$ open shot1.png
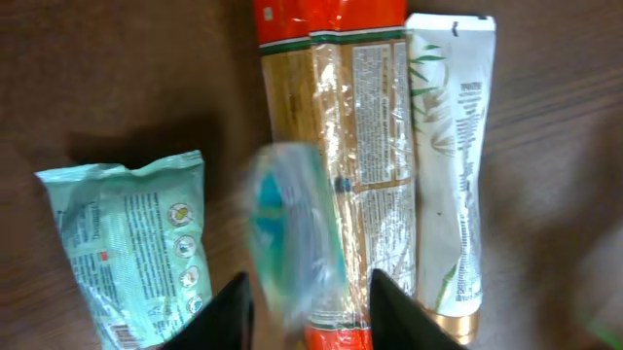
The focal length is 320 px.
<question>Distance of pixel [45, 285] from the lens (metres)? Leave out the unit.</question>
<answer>0.208</answer>
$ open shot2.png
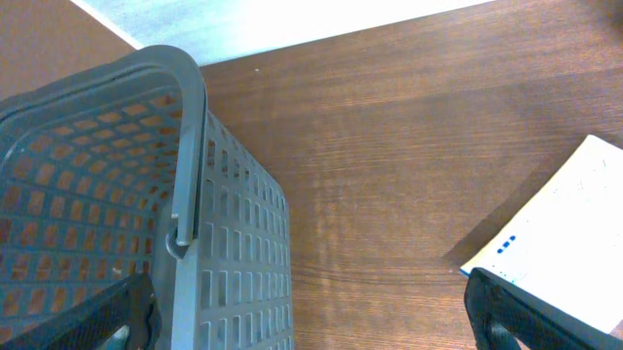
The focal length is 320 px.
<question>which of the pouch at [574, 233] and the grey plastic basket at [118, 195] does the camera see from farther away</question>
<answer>grey plastic basket</answer>
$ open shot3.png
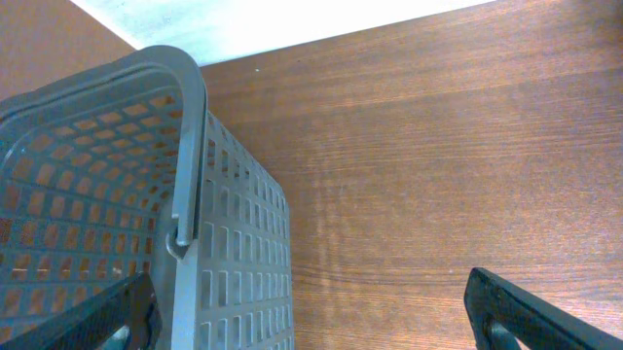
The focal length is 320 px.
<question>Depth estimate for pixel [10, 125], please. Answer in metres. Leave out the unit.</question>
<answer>0.322</answer>
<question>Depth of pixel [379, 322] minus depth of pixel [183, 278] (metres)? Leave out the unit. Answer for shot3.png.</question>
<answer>0.205</answer>
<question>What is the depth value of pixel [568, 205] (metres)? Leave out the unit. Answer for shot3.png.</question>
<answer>0.371</answer>
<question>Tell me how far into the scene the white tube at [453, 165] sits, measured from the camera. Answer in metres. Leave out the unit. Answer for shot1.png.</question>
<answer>0.184</answer>
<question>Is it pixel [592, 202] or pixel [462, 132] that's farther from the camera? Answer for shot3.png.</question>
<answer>pixel [462, 132]</answer>
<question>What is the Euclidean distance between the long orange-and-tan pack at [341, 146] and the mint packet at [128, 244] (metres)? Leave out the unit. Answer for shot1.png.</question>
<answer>0.125</answer>
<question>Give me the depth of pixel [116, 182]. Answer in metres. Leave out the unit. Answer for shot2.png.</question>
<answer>0.463</answer>
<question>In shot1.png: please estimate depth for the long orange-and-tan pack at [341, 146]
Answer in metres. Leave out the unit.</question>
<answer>0.167</answer>
